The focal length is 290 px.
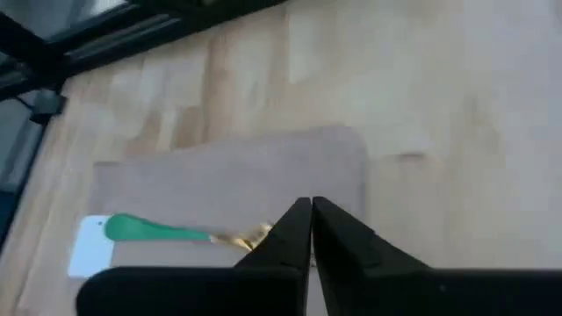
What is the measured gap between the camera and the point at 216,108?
261mm

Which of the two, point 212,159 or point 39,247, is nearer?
point 212,159

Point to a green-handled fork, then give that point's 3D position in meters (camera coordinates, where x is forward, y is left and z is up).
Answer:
[168,232], at (0.223, 0.090, -0.057)

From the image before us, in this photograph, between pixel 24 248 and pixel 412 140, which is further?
pixel 24 248

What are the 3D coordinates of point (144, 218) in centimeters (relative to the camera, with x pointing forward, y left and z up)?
(23.8, 11.6, -4.9)

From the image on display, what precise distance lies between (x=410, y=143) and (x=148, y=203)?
0.693 feet

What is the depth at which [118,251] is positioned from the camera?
0.24 m

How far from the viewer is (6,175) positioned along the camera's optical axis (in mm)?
349

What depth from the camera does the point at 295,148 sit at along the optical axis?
206 millimetres

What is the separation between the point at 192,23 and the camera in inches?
12.18

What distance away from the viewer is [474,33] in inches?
7.66

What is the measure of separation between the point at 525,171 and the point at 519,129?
0.03m

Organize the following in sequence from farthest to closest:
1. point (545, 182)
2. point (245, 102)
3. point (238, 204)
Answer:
1. point (245, 102)
2. point (238, 204)
3. point (545, 182)

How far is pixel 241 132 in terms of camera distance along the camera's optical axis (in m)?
0.24

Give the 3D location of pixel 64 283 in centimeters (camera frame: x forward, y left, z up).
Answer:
(25.3, 19.6, -11.1)

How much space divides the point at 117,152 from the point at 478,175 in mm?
311

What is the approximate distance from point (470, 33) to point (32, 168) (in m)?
0.47

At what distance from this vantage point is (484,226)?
0.15 metres
